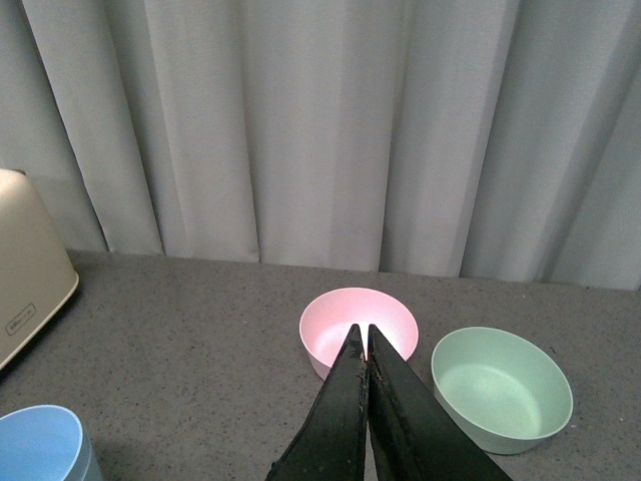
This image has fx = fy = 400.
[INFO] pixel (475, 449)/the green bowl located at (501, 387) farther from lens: green bowl located at (501, 387)
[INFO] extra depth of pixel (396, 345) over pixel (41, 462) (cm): 15
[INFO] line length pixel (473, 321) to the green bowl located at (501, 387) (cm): 10
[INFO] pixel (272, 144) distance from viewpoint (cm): 49
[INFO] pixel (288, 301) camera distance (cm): 50
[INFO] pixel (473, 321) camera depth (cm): 48
